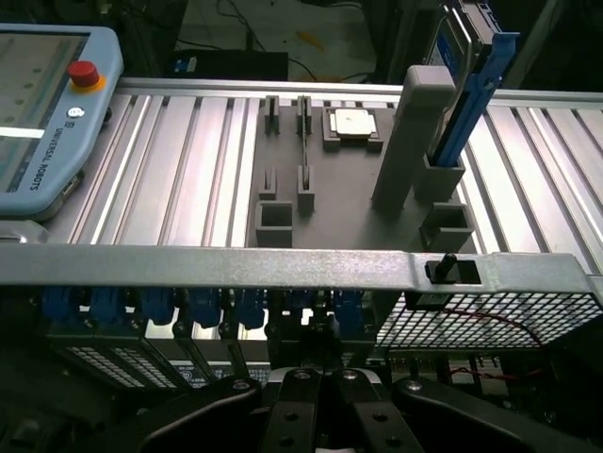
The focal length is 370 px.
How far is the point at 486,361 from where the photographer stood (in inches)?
9.32

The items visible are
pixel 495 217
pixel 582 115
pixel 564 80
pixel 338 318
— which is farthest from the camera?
pixel 564 80

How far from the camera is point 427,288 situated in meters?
0.133

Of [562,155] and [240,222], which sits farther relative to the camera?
[562,155]

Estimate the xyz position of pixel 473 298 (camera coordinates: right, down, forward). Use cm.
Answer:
(7.6, 3.0, 16.3)

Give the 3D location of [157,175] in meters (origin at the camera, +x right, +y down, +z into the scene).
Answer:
(-0.149, -0.058, 0.385)

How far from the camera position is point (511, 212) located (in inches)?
14.70

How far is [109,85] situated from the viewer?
41.6 cm

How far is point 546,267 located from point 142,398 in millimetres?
244

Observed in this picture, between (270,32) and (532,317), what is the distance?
1962 mm

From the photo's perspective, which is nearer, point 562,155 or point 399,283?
point 399,283

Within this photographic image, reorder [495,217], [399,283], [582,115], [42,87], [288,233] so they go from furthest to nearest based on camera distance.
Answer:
1. [582,115]
2. [42,87]
3. [495,217]
4. [288,233]
5. [399,283]

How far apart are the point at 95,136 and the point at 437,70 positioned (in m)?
0.329

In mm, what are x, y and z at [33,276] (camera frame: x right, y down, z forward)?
(-94, 16, 129)

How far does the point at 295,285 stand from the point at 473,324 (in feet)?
0.399

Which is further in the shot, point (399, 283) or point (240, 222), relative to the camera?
point (240, 222)

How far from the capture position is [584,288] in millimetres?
133

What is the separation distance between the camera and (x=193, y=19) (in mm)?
1892

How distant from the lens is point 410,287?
0.131 m

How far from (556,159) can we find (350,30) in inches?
68.46

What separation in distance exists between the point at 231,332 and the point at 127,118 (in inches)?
14.46

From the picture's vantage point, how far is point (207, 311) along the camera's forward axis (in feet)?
0.509

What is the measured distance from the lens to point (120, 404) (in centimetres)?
23.8
